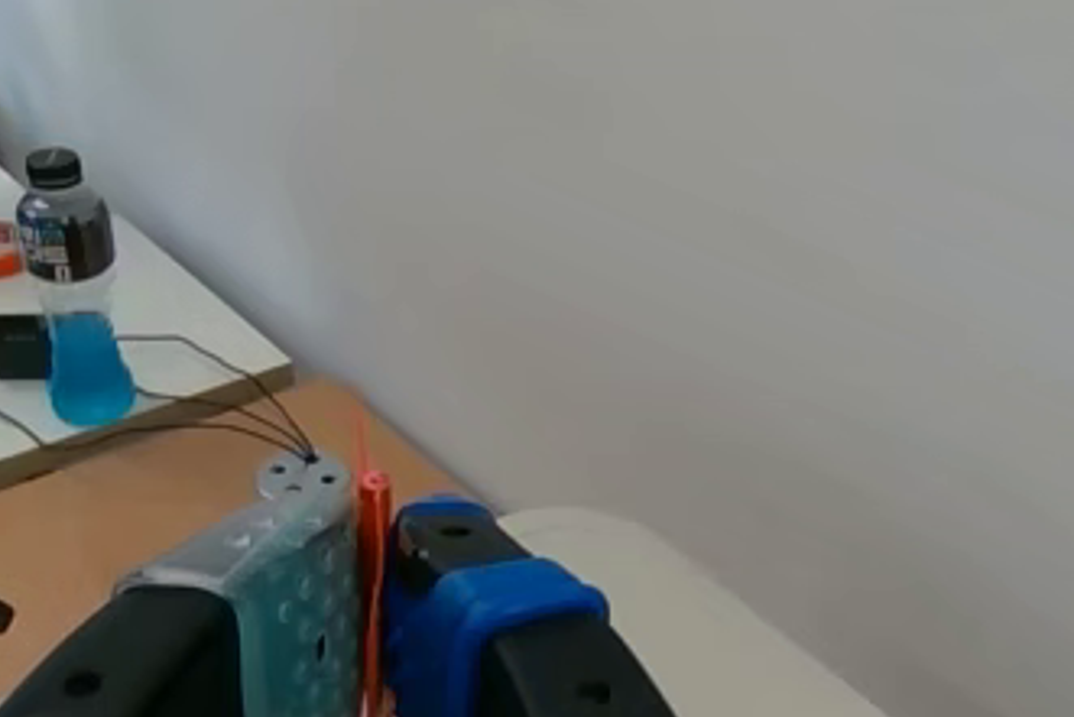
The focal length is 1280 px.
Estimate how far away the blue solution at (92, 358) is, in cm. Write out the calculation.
Actual size ~ 9.4 cm
Edge pixels: (92, 313), (92, 426)
Size in pixels = 426 - 313 = 113 px
Distance from the camera = focal length * actual size / size in pixels = 1280 * 9.4 / 113 = 106.5 cm
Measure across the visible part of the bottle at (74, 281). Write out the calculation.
Actual size ~ 22.5 cm
Edge pixels: (49, 152), (102, 423)
Size in pixels = sqrt((102 - 49)**2 + (423 - 152)**2) = 276 px
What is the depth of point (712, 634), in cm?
58.2
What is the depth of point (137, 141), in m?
1.300
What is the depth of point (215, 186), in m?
1.192
